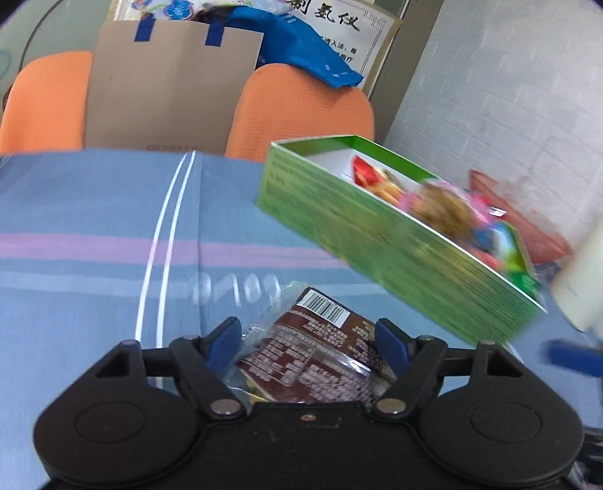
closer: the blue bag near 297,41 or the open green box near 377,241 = open green box
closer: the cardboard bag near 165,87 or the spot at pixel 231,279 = spot at pixel 231,279
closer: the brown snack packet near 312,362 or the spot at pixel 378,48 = brown snack packet near 312,362
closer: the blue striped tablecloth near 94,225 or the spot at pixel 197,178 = blue striped tablecloth near 94,225
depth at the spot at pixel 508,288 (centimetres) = 18
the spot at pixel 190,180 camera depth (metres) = 0.28
